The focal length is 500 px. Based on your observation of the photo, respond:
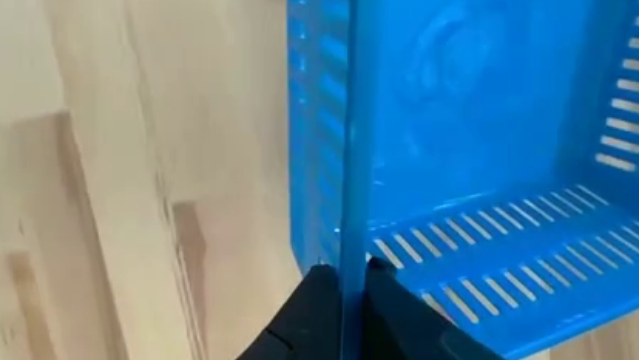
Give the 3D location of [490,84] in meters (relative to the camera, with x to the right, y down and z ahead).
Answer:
(0.068, -0.038, 0.205)

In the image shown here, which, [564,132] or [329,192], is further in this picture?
[564,132]

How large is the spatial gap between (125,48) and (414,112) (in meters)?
0.144

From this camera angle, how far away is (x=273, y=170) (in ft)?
0.808

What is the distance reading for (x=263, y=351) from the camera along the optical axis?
6.6 cm

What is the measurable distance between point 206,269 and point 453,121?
0.465 feet

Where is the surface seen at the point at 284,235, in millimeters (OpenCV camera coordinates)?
(-18, 28, 250)

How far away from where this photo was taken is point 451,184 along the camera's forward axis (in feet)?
0.699

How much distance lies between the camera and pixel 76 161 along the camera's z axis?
0.252m

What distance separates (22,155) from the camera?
0.834 feet

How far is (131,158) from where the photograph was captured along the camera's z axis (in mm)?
250

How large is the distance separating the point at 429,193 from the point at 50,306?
0.212 m

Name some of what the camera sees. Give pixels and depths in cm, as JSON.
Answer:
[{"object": "blue basket", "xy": [517, 138], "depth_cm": 21.9}]

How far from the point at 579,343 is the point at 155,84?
0.799ft

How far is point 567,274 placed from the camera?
0.184 meters

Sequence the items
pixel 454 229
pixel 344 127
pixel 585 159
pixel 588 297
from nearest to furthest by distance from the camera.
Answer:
pixel 344 127, pixel 588 297, pixel 454 229, pixel 585 159

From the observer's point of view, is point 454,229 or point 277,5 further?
point 277,5

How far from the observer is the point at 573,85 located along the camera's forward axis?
221 millimetres
